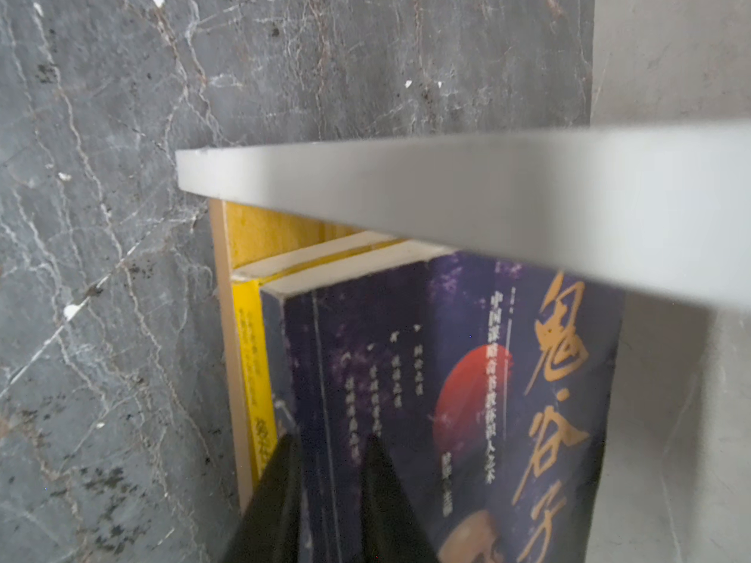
(1) Do you know how far the fingertips are from the portrait book at (x=466, y=392)? Report lengths in centimeters. Round it.
Solution: 4 cm
